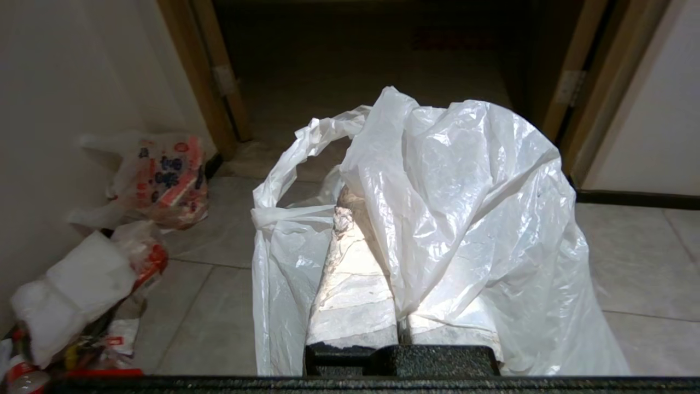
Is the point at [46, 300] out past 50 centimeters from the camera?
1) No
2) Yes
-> 2)
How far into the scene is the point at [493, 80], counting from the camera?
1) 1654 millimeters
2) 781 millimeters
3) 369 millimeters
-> 1)
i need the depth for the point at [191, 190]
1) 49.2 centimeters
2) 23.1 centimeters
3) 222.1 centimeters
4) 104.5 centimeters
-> 4)
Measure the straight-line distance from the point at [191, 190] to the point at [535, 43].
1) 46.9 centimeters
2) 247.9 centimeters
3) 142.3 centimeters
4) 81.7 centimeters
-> 3)
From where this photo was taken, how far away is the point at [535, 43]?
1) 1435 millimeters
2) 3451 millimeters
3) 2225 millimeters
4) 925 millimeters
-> 1)
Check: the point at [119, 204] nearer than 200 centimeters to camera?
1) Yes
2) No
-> 1)
